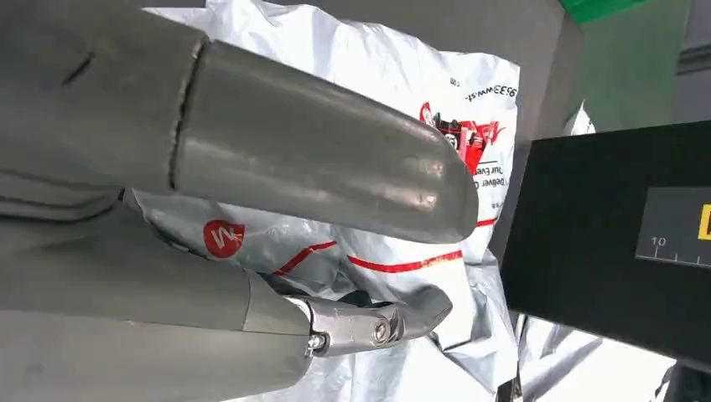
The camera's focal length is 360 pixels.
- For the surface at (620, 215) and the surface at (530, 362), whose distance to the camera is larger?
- The surface at (530, 362) is further.
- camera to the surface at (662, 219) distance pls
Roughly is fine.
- I'd say 22 cm.
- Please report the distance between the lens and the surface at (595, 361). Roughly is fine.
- Approximately 29 cm.
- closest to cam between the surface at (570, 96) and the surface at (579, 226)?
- The nearer one is the surface at (579, 226).
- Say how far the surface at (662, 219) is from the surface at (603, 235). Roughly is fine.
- I get 3 cm.
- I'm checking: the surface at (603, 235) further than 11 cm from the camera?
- yes
